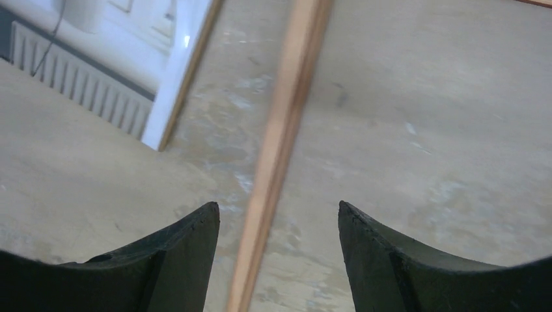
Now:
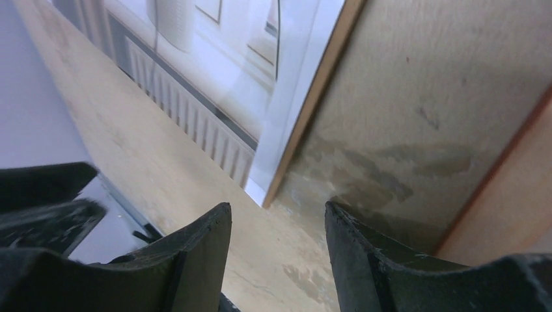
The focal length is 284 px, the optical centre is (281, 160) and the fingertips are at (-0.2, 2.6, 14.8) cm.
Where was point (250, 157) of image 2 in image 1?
[147, 107]
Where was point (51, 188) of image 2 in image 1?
out of view
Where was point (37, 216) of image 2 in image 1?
out of view
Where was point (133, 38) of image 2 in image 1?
[28, 24]
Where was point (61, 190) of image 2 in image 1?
out of view
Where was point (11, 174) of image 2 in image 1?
out of view
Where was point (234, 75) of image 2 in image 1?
[137, 47]
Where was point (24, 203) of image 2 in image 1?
out of view
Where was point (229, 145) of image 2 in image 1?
[119, 99]
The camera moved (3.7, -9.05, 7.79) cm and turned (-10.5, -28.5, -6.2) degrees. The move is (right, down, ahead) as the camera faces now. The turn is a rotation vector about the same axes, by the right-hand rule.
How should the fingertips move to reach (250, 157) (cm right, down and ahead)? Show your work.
Match in image 1: (147, 107)
Lens distortion: small
Corrected for the turn = (147, 107) rotated by (10.5, 28.5, 6.2) degrees = (303, 51)
Shift in y = 51 - 157 = -106 px
Pixels from centre = 51 - 160 = -109 px
Depth = (focal length × move down - pixels from centre × move ahead) / shift = (284 × (-9.05) - (-109) × 7.79) / (-106) = (-2570.2 - (-849.11)) / (-106) = -1721.09 / (-106) = 16.2 cm
Right of the camera = (x - centre x) × depth / focal length = (250 - 281) × 16.2 / 284 = -1.8 cm
Down from the camera = (y - centre y) × depth / focal length = (157 - 160) × 16.2 / 284 = -0.2 cm
Offset = (right, down, depth) - fingertips = (-1.8, -0.2, 16.2) - (-0.2, 2.6, 14.8) = (-1.6, -2.8, 1.4) cm
Between the fingers? no
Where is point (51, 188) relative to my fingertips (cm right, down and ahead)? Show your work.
Match in image 1: out of view, so can't triangulate
Depth by eye ≈ 18.9 cm
Right of the camera ≈ -15.6 cm
Down from the camera ≈ 2.0 cm
Offset = (right, down, depth) - fingertips = (-15.6, 2.0, 18.9) - (-0.2, 2.6, 14.8) = (-15.4, -0.6, 4.1) cm
Between the fingers? no
